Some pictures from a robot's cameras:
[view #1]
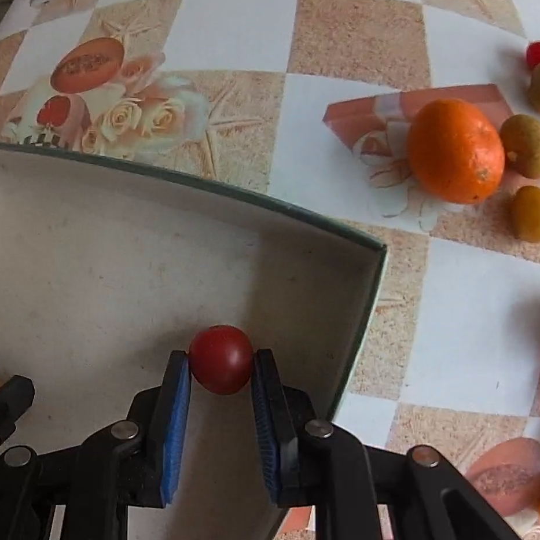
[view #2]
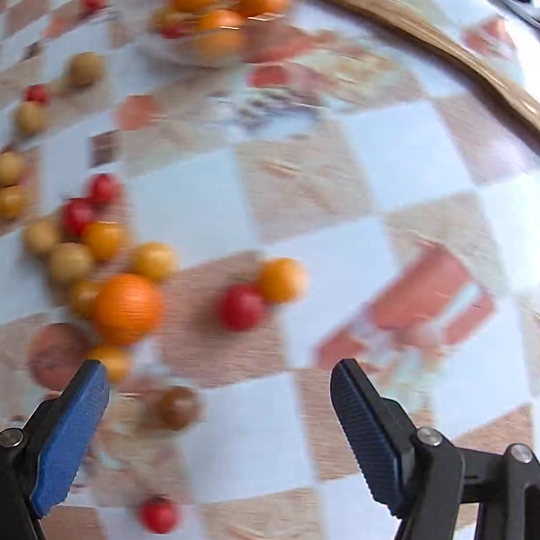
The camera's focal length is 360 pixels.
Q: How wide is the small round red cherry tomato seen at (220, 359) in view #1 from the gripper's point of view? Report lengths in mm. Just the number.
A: 20
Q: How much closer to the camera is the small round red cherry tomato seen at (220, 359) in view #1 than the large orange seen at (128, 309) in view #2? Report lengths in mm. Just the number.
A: 46
